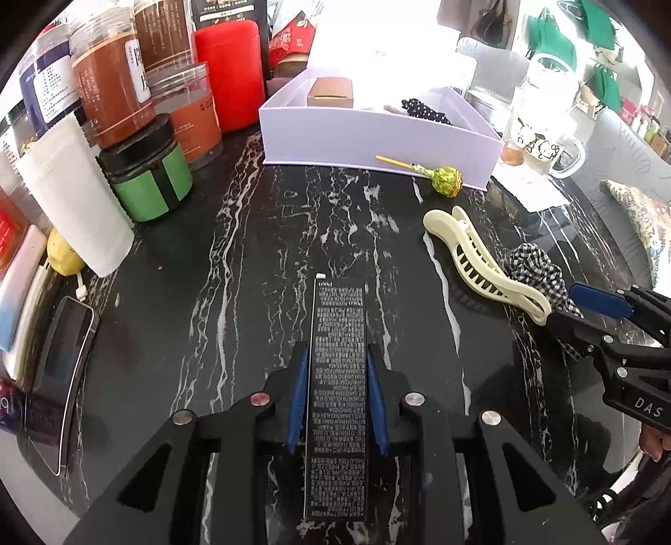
[INFO] point (161, 177) camera depth: 15.7 cm.
[INFO] point (421, 213) observed depth: 18.9 cm.
[INFO] farthest of point (365, 97) and point (531, 401): Point (365, 97).
